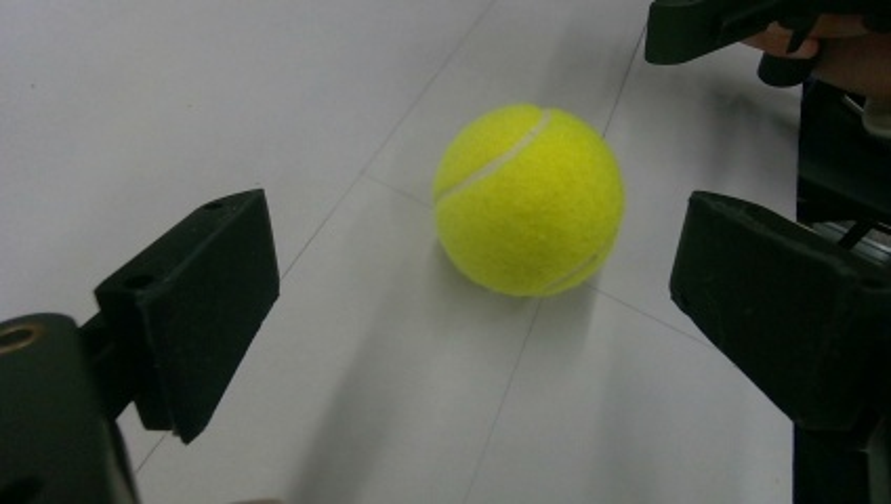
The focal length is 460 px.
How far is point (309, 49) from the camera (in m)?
0.235
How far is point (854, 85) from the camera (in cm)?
23.7
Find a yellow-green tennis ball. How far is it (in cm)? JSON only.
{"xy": [528, 183], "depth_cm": 13.7}
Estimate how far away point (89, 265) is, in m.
0.158
